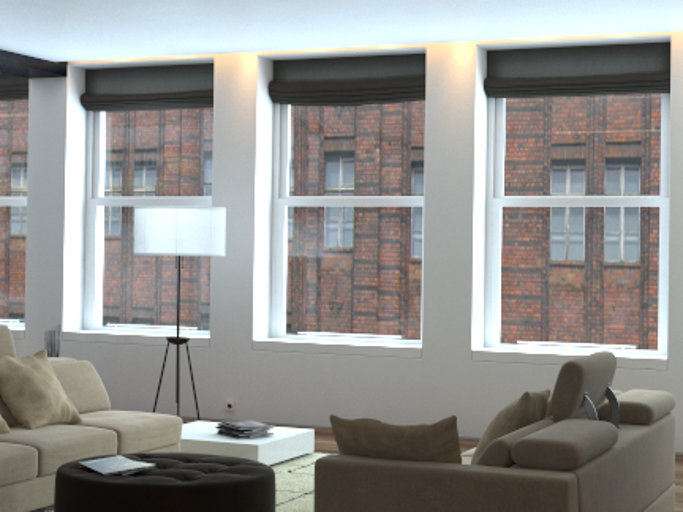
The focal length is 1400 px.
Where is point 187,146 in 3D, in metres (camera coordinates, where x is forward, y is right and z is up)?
(12.05, -1.33, 0.95)

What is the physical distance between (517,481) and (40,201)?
7.81 meters

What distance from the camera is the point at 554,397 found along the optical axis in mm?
6194

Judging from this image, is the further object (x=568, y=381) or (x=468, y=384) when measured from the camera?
(x=468, y=384)

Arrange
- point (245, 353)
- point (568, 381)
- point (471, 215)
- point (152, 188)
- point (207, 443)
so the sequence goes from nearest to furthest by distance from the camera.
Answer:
point (568, 381), point (207, 443), point (471, 215), point (245, 353), point (152, 188)

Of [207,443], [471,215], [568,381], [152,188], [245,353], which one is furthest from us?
[152,188]

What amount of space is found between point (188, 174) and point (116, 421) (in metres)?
4.22

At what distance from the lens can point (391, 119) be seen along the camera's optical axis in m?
11.4

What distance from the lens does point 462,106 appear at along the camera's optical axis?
10.8m

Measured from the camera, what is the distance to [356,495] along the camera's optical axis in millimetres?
5453

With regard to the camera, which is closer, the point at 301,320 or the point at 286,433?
the point at 286,433

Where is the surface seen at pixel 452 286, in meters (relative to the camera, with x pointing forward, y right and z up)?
(10.78, 0.85, -0.23)

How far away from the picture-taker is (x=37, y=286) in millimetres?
12185

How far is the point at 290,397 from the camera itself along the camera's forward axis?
11279 millimetres

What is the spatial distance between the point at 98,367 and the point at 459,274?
3.31 metres

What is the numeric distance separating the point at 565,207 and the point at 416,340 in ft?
5.19

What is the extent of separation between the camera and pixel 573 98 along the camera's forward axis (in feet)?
35.5

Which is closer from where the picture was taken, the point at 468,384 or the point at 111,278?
the point at 468,384

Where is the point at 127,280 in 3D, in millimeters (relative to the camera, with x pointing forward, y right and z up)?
(12229, -1882, -215)

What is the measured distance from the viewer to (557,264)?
1081cm

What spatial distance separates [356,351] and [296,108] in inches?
84.0

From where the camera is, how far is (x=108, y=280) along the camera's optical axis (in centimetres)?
1230

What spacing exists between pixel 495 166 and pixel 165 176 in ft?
9.68
